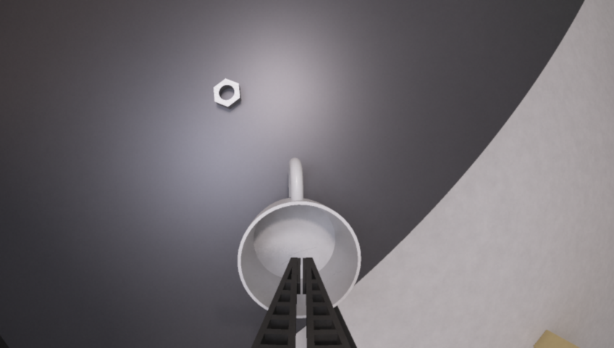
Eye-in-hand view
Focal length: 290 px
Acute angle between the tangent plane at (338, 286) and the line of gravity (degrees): 1
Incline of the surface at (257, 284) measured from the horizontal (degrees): 88
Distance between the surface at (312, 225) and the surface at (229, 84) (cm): 16.6
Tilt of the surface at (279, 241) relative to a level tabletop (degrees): 0
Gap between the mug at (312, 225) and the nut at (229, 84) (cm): 8.5
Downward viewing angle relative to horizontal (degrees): 85
